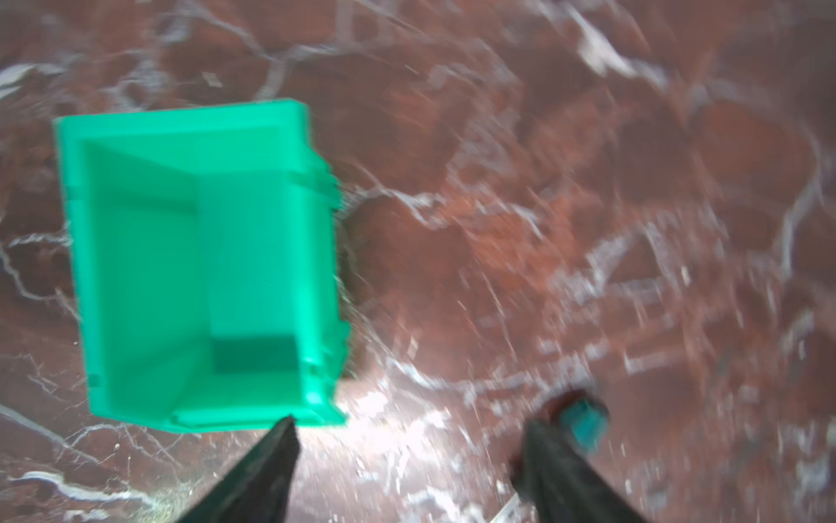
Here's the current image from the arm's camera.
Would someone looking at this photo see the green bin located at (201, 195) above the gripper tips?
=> yes
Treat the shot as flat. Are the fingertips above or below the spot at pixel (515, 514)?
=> above
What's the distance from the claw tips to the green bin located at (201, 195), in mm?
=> 225 millimetres
